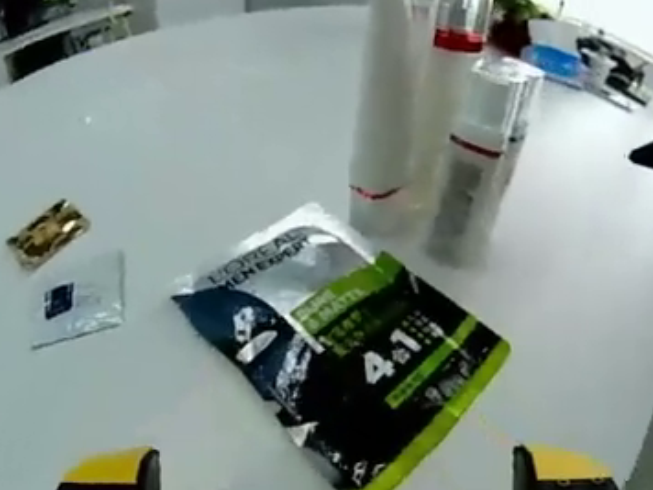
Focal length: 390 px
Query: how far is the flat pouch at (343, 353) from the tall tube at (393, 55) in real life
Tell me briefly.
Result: Best guess: 5.7 in.
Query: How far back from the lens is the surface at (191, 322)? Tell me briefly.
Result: 7.5 in.
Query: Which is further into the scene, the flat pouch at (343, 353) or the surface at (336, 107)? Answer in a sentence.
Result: The surface at (336, 107) is the farther one.
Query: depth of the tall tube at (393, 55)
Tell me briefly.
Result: Maybe 6.7 in.
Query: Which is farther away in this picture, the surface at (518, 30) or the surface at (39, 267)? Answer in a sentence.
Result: I'd go with the surface at (518, 30).
